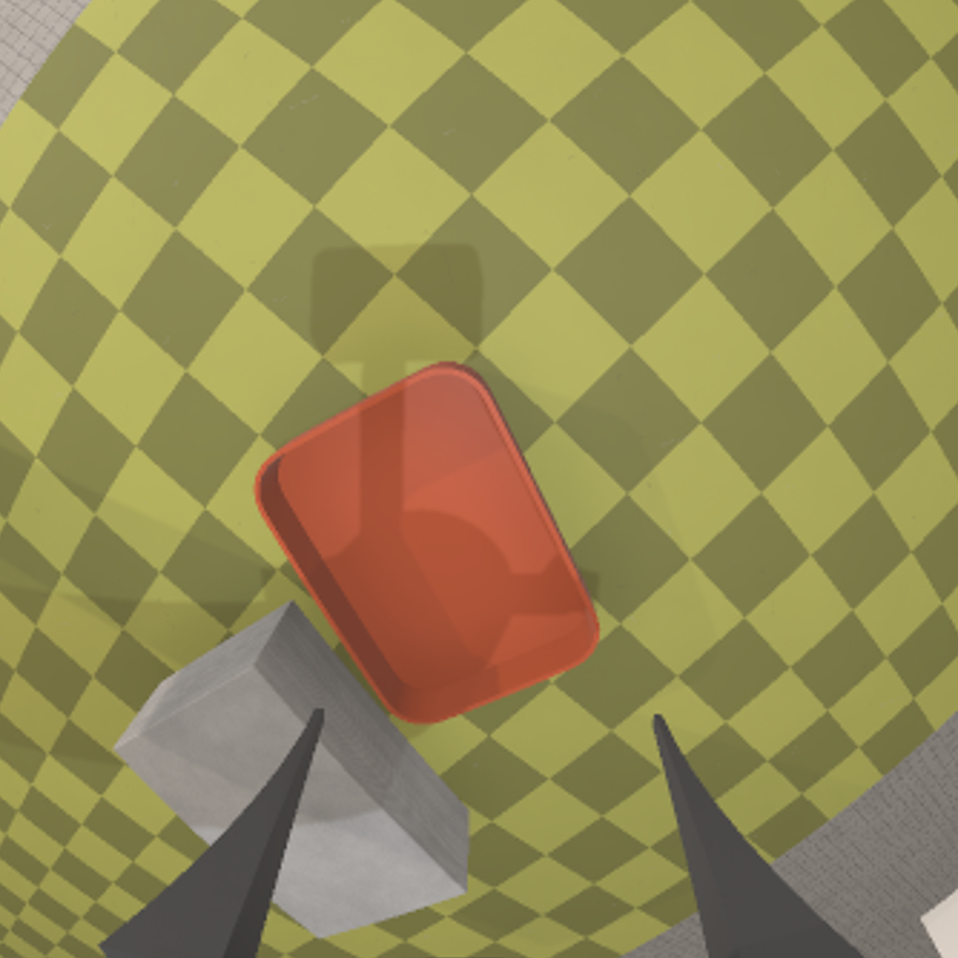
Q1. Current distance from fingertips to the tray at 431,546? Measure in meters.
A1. 0.176

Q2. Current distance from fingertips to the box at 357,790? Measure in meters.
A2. 0.174

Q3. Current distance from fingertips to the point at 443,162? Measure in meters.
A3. 0.250

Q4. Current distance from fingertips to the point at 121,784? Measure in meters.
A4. 0.387

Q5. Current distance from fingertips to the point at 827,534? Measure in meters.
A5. 0.263

